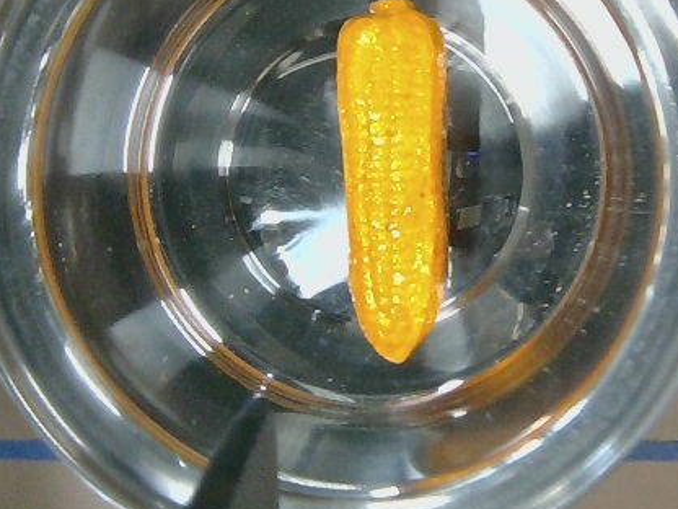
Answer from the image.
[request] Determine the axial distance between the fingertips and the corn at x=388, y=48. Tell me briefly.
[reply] About 4.8 inches.
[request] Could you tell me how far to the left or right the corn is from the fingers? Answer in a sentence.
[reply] I'd say 1.3 inches left.
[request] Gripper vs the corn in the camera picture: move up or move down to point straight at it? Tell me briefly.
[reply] Up.
